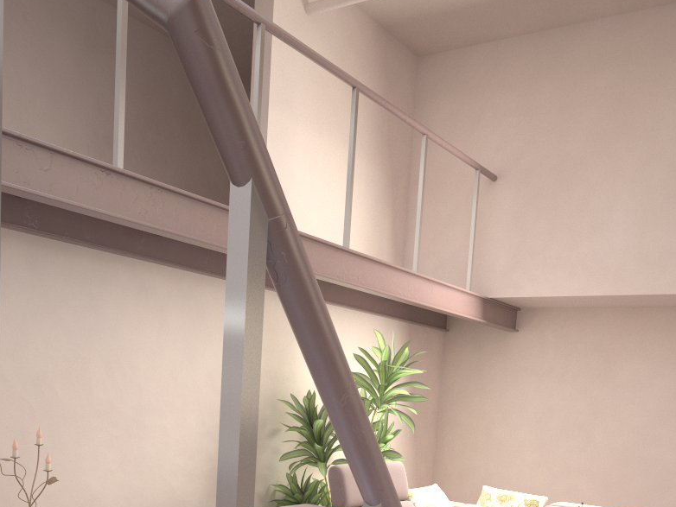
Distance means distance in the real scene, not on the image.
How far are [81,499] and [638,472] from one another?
4503 mm

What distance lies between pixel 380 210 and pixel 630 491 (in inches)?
123

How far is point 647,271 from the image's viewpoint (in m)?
5.93

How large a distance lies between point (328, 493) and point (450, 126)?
3.39 metres

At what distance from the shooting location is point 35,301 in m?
3.94

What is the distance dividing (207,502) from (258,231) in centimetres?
425

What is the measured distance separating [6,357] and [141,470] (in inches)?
40.7

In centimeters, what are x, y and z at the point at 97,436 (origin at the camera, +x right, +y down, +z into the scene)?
(-130, 95, 413)

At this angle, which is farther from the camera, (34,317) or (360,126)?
(360,126)

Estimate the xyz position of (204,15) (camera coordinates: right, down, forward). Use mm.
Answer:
(-124, -211, 823)

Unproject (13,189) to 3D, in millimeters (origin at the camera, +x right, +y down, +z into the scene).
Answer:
(-1197, -221, 3093)

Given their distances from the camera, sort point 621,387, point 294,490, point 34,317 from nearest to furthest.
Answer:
point 34,317 < point 294,490 < point 621,387

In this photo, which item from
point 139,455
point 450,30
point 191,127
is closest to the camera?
point 139,455

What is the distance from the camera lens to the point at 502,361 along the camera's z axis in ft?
23.4

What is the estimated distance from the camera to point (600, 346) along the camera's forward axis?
21.9 ft

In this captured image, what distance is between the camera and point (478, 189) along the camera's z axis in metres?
6.50

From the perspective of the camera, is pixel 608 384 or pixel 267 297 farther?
pixel 608 384

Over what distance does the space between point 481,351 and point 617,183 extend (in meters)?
1.89

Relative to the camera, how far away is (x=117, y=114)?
3581 mm

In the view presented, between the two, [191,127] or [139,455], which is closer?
[139,455]

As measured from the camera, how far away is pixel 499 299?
6650 millimetres

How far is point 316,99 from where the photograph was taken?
616 centimetres

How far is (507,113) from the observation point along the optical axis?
6.84m
